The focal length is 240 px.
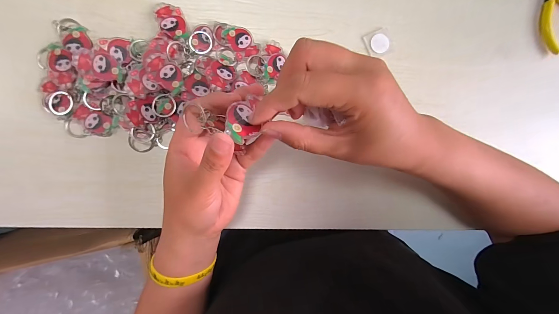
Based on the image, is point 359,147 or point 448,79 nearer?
point 359,147

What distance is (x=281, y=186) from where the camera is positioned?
0.298m

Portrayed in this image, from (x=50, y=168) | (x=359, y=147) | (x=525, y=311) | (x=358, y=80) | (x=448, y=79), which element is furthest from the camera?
(x=448, y=79)

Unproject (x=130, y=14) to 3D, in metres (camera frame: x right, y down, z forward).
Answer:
(-0.166, -0.159, 0.272)

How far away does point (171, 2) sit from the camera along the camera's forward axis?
275 millimetres

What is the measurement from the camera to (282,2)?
29.0 cm

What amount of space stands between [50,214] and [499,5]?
60.1cm

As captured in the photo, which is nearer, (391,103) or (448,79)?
(391,103)

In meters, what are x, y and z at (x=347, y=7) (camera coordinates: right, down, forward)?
(0.083, -0.182, 0.297)

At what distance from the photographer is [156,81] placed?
0.829 feet

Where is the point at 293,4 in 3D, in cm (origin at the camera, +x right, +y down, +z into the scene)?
(1.7, -18.2, 29.1)

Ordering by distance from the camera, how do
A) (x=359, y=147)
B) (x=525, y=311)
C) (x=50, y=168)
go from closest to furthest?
(x=359, y=147) < (x=525, y=311) < (x=50, y=168)

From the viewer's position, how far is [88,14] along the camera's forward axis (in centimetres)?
26.8

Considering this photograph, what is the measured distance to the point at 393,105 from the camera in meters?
0.153

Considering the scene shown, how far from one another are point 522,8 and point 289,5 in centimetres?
29.9

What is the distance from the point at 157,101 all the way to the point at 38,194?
0.180 meters

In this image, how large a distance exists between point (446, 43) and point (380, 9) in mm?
95

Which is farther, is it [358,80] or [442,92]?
[442,92]

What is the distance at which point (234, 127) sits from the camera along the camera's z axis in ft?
0.578

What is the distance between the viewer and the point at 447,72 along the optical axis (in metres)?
0.309

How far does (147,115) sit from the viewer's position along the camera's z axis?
26.4 centimetres

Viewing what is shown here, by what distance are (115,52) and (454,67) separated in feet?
1.307

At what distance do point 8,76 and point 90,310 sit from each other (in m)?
0.450
